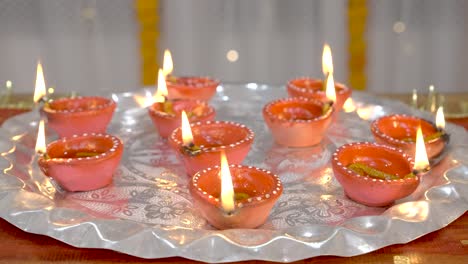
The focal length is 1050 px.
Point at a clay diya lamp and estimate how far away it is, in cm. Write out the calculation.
Pixel: (235, 195)
Opposite edges: (191, 194), (279, 196)
Size in the image = sqrt((279 - 191)**2 + (196 - 194)**2) = 88 px
Actual size ~ 6.3 cm
Depth = focal length * actual size / size in the image = 1050 * 6.3 / 88 = 75.2 cm
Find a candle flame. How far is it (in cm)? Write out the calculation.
Pixel: (226, 186)
Opposite edges: (223, 151), (228, 212)
Size in the image = sqrt((228 - 223)**2 + (212 - 151)**2) = 61 px
Actual size ~ 4.2 cm
Depth = focal length * actual size / size in the image = 1050 * 4.2 / 61 = 72.3 cm
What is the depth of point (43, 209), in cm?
75.7
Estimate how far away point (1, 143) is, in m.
0.91
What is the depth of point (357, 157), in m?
0.85
